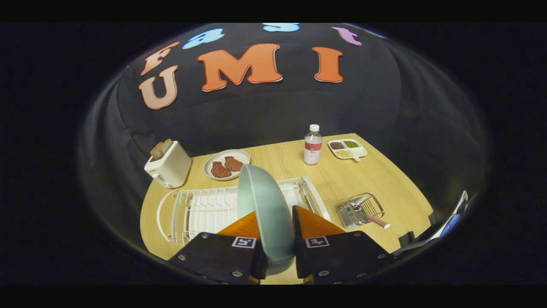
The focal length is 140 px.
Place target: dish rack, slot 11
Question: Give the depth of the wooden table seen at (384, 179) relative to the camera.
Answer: I'd estimate 0.419 metres.

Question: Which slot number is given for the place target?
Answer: The place target is slot 11.

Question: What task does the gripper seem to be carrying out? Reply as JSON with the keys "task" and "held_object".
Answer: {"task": "handling a dish at a dish rack", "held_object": "pale green plate or bowl"}

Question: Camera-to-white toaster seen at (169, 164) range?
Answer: 0.408 metres from the camera.

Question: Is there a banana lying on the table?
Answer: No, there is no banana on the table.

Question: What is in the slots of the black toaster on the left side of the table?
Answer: The toaster is actually white, and it has what looks like bread in its slots.

